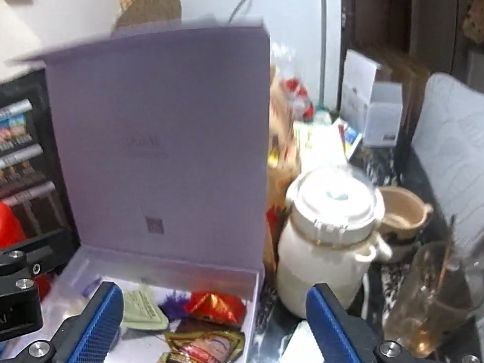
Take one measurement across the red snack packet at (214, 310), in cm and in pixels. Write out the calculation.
Physical size ≈ 3.2 cm
Edges: (212, 322), (219, 292)
Size in pixels = sqrt((219 - 212)^2 + (322 - 292)^2) = 31 px
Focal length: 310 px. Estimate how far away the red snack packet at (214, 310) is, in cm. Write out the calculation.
Depth = focal length * physical size / size in pixels = 310 * 3.2 / 31 = 32.0 cm
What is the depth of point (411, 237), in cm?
32.5
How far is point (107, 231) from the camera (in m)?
0.335
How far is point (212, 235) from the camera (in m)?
0.301
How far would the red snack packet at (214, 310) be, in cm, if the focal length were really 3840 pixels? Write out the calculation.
Depth = focal length * physical size / size in pixels = 3840 * 3.2 / 31 = 396.4 cm
